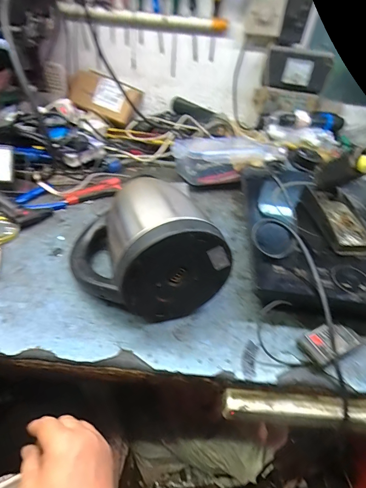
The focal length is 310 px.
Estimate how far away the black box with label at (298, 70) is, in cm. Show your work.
Edge pixels: (266, 60), (330, 70)
Physical size ≈ 17.1 cm
Size in pixels = √((330 − 266)² + (70 − 60)²) = 65 px
Distance = focal length × physical size ÷ size in pixels = 310 × 17.1 ÷ 65 = 81.6 cm
